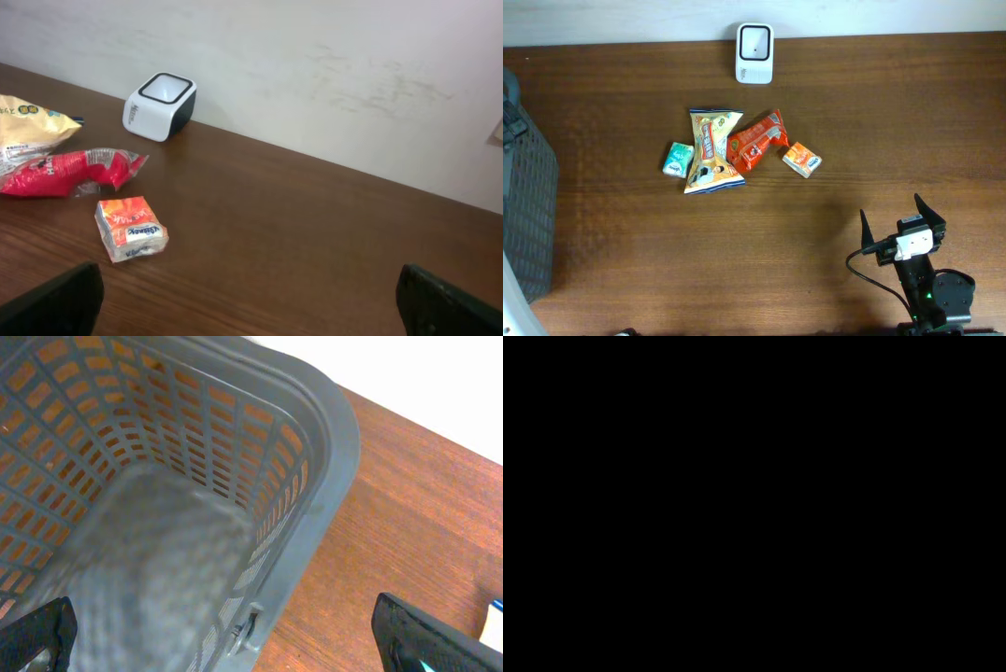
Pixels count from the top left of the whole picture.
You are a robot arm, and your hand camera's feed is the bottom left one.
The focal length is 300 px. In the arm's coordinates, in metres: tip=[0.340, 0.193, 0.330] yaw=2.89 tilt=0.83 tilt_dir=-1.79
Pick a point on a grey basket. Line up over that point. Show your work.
Grey basket: at (328, 439)
Spot straight below the gripper: (233, 621)
Error right in the image ~ 0.062 m
Error up in the image ~ 0.104 m
Image right, in the arm's axes = (cos(yaw), sin(yaw)) = (cos(2.89), sin(2.89)) = (-0.969, 0.249)
Image up, in the arm's axes = (-sin(yaw), cos(yaw)) = (-0.249, -0.969)
Move = error right * image right + error up * image up = 0.062 * (-0.969, 0.249) + 0.104 * (-0.249, -0.969) = (-0.086, -0.085) m
Goal = tip + move = (0.340, 0.193) + (-0.086, -0.085) = (0.254, 0.108) m
Length of the move = sqrt((-0.086)**2 + (-0.085)**2) = 0.121 m
Lined up before the move (within 0.02 m)? 0.121 >= 0.02, so no
